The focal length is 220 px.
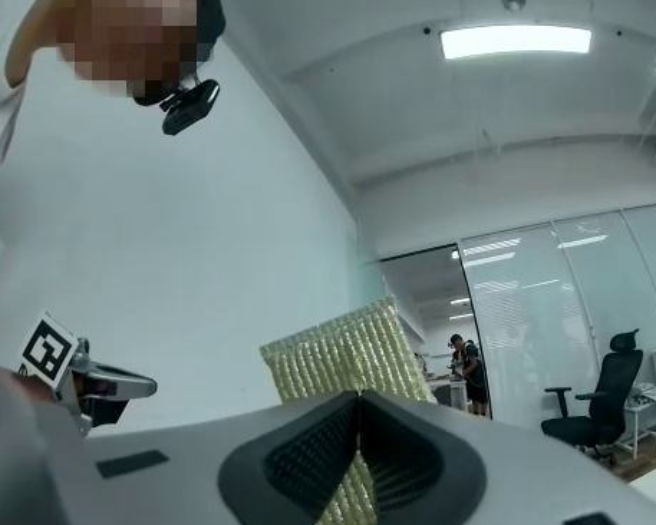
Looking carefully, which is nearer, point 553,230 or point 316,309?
point 316,309

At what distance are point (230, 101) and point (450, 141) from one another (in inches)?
91.62

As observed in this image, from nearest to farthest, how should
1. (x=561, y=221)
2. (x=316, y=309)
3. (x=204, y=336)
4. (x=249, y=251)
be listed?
(x=204, y=336) → (x=249, y=251) → (x=316, y=309) → (x=561, y=221)

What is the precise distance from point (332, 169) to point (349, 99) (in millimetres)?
808

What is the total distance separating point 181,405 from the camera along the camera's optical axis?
44.0 cm

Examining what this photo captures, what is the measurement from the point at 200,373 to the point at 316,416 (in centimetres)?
61.5

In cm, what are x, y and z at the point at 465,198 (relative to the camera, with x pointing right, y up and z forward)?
(159.0, 79.5, 220.4)

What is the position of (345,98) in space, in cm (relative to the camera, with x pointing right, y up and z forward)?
(11.6, 160.2, 186.9)

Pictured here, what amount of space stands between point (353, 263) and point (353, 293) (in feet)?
0.962

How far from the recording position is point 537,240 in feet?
5.323

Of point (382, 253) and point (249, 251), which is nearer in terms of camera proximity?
point (249, 251)

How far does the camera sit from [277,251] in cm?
98.7

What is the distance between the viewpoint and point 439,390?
2258 mm

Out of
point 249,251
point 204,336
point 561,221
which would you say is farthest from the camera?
point 561,221

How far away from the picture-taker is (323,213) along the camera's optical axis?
1.548 m

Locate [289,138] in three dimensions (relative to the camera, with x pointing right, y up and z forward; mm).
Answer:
(-263, 795, 1324)

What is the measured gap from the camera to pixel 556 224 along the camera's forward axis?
1558mm

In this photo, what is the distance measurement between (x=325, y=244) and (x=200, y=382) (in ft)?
3.550

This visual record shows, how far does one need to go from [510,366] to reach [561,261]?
120.8cm

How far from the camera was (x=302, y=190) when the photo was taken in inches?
52.33

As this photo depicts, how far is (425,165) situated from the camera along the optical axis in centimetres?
258.5

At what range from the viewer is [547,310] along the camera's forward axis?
1.349m

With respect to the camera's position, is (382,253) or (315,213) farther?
(382,253)
